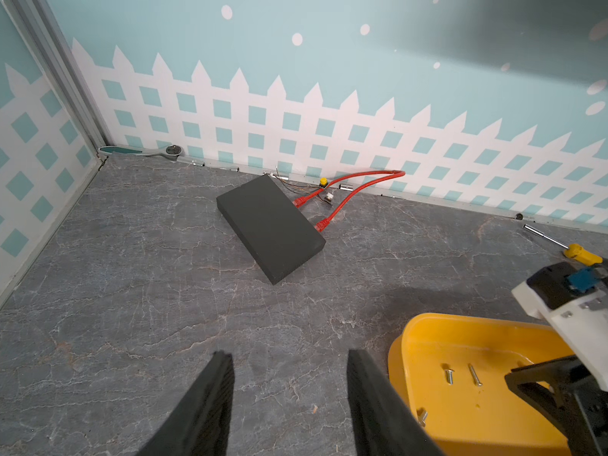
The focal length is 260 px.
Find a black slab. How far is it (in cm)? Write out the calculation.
Pixel: (269, 227)
Opposite edges: (241, 185), (301, 265)
Size in pixels = sqrt((301 - 241)**2 + (265 - 185)**2) = 100 px
True size ~ 15.9 cm
Distance from the camera = focal length * true size / size in pixels = 260 * 15.9 / 100 = 41.3 cm
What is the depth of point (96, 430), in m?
0.258
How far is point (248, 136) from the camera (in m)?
0.470
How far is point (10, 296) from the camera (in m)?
0.313
